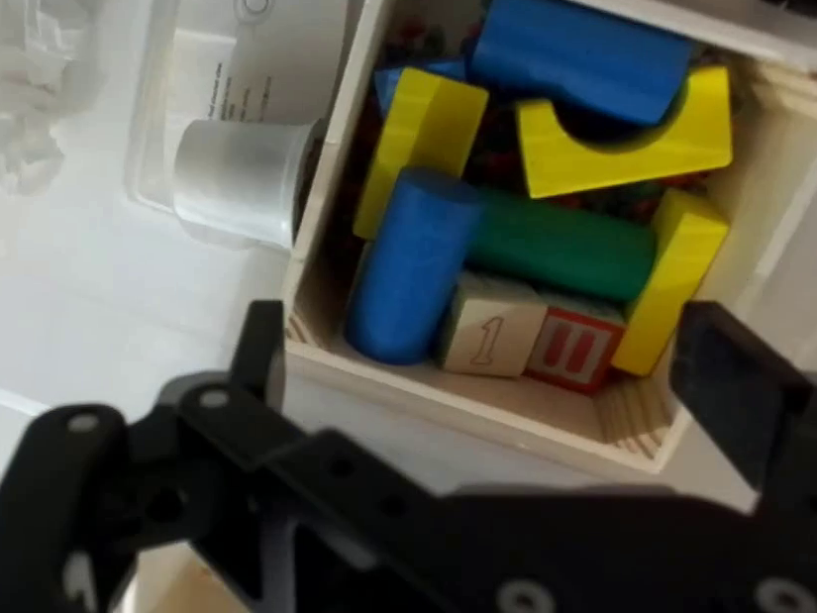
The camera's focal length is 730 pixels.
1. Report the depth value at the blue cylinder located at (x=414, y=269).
8.9 in
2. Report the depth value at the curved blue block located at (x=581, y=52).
8.6 in
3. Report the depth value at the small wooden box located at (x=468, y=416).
9.3 in
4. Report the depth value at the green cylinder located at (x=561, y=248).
9.5 in
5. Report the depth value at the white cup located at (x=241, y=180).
9.5 in
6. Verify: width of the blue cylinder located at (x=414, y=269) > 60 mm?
No
